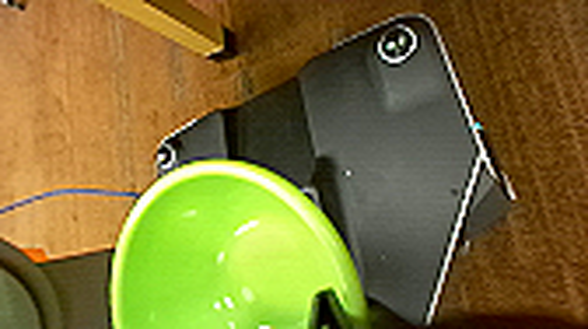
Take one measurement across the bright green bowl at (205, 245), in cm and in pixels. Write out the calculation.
Real size ≈ 10.0 cm
Opposite edges: (117, 245), (344, 245)
Size in the image = 344 - 117 = 227 px
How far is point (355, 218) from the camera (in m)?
0.450
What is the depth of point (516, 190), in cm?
61.2
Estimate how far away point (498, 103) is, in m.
0.630
